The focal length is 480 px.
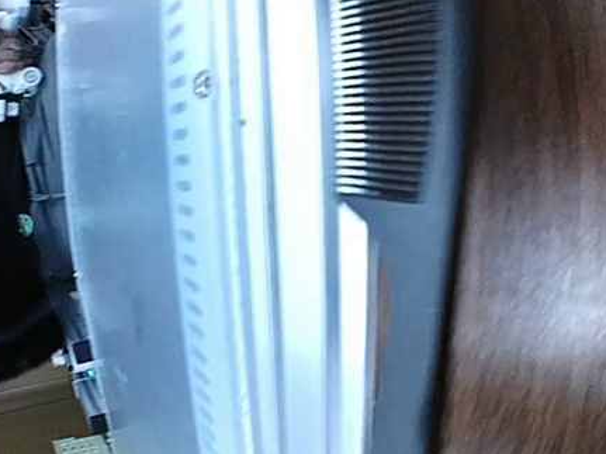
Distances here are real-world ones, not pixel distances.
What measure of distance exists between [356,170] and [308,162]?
1.9 centimetres

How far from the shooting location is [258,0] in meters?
0.135

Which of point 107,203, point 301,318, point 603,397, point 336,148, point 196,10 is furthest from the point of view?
point 107,203

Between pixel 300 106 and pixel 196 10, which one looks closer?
pixel 300 106

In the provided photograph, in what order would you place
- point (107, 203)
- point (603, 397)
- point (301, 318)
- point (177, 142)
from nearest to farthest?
point (603, 397)
point (301, 318)
point (177, 142)
point (107, 203)

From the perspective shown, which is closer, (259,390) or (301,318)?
(301,318)

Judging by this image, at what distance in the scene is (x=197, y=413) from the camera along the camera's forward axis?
236mm

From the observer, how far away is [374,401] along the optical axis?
11.9cm

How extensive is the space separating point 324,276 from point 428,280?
0.037 m

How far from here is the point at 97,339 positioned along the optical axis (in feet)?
1.650

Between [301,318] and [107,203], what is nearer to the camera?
[301,318]

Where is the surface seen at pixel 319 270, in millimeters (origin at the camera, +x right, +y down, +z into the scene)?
(5, 12, 131)

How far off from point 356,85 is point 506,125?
1.62 inches

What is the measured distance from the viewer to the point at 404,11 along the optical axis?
0.093 meters

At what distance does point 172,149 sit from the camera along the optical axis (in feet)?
0.676

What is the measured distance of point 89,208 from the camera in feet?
1.361

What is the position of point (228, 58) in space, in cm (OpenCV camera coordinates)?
(-2.4, -5.6, 15.2)

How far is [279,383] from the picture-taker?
6.24 inches

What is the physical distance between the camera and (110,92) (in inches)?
11.67

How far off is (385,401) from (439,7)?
9.3 centimetres

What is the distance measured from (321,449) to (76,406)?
2.489 metres

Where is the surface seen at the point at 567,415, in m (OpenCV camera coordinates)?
(0.049, 0.033, 0.073)

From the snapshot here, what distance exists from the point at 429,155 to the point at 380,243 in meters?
0.026
